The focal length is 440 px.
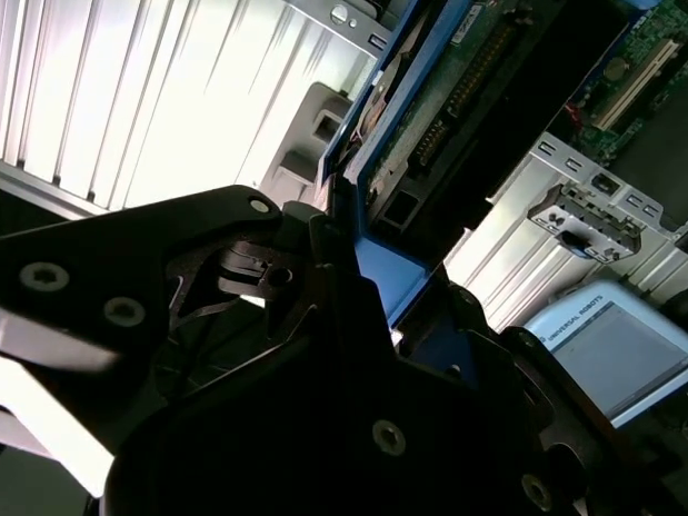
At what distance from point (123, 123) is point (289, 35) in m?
0.20

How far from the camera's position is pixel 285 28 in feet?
1.32

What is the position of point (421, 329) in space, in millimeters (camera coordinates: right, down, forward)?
(23, 21, 129)

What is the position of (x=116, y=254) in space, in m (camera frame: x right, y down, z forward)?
(-0.040, -0.001, 0.077)

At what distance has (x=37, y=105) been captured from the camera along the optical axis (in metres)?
0.45

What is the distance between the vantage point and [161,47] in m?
0.42

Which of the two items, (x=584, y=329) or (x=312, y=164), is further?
(x=584, y=329)

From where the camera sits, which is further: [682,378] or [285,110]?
[682,378]

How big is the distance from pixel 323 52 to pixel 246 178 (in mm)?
155

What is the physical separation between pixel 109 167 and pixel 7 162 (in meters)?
0.12

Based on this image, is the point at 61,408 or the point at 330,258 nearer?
the point at 61,408

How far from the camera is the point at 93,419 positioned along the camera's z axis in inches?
2.48

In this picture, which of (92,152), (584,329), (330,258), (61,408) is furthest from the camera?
(584,329)

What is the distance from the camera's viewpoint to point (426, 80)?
13.8 centimetres

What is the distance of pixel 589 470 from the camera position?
0.10 meters

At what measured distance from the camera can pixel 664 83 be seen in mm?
395

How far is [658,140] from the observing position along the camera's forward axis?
387mm

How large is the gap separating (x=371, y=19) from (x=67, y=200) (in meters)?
0.43

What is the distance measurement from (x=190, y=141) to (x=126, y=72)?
8.7cm

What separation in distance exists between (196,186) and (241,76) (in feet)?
0.44

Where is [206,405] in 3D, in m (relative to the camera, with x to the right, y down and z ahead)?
(-0.020, 0.022, 0.065)

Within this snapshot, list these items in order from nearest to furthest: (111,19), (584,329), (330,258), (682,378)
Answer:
(330,258) → (111,19) → (584,329) → (682,378)

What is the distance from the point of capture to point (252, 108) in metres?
0.44
